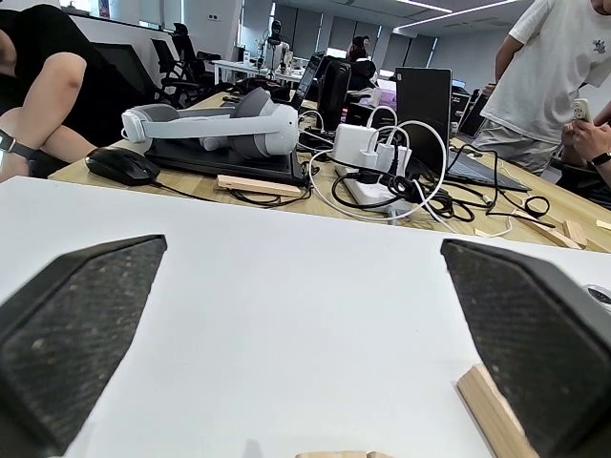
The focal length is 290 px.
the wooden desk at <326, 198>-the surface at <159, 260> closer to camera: The surface at <159, 260>
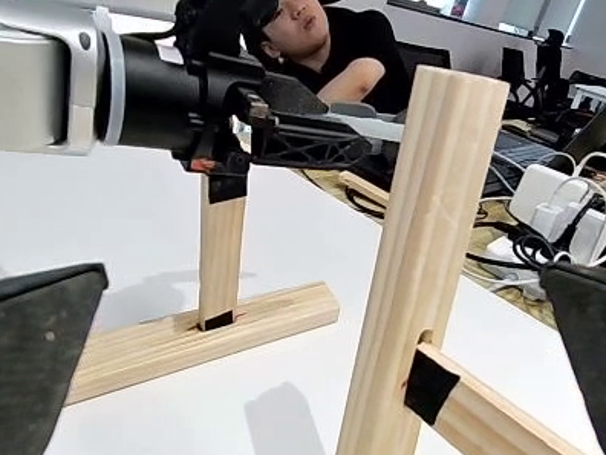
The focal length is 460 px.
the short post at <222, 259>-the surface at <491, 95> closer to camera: The surface at <491, 95>
